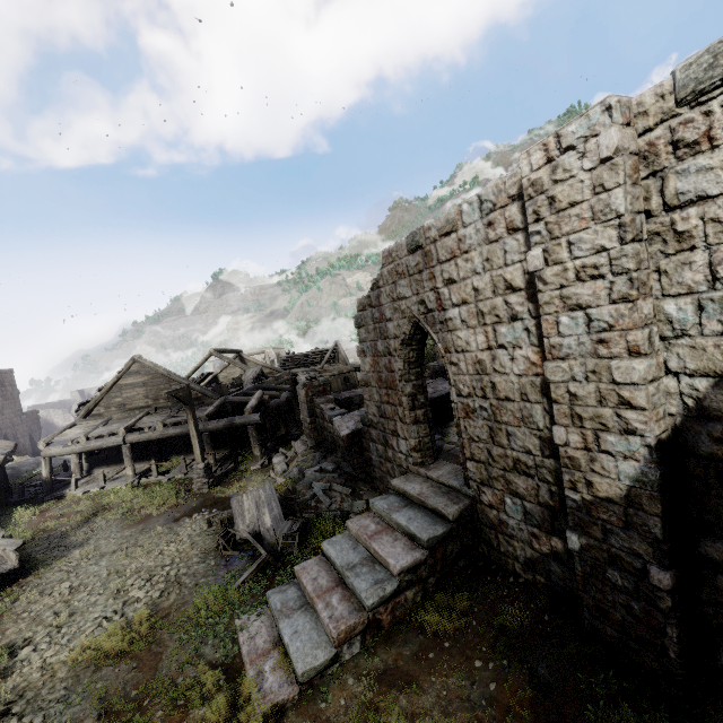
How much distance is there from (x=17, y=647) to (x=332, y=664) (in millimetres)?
7571

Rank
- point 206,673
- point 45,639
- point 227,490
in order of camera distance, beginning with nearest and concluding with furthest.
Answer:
point 206,673 < point 45,639 < point 227,490

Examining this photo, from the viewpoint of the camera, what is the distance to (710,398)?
407cm

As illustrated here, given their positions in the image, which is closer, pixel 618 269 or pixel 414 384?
pixel 618 269

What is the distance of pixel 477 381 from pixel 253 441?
45.4 feet

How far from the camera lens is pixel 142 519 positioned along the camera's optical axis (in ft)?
46.4

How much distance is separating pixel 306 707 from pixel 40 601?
8.78 meters

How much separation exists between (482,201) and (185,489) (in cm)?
1694

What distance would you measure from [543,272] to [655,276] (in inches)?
50.2

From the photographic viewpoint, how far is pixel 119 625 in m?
8.35

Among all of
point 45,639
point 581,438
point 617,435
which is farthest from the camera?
point 45,639

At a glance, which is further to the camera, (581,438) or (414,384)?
(414,384)

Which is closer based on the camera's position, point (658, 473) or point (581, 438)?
point (658, 473)

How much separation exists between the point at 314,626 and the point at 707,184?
29.2 ft

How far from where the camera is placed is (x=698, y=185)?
383cm

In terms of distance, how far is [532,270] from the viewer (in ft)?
17.3

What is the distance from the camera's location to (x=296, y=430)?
2311 cm

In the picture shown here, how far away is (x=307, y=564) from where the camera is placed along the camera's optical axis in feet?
27.9

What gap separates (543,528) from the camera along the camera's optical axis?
647 cm

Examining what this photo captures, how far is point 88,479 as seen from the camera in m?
20.0

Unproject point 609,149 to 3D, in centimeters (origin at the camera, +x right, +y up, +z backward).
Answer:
(284, 243, -414)

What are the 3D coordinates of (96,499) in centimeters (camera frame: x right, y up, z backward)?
(-1242, -649, -1695)

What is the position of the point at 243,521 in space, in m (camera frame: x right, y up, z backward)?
(-3.74, -5.07, -11.46)
